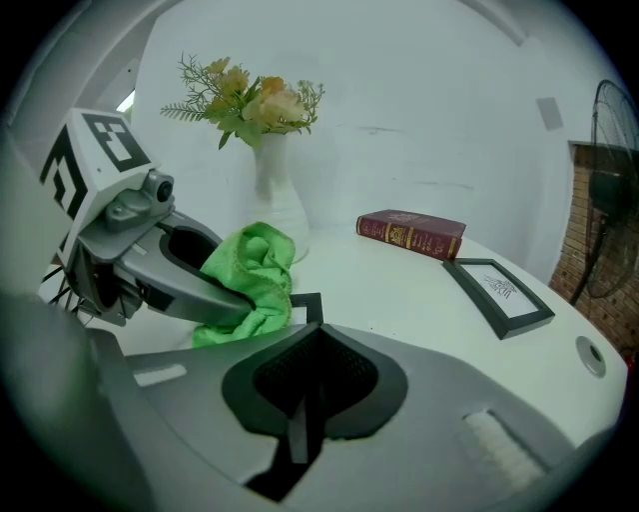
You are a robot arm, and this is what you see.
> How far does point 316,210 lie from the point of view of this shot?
~427 mm
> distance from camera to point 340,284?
~191 mm
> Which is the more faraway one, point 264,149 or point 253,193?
point 253,193
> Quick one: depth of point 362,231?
~345 mm
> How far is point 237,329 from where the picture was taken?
~106 mm
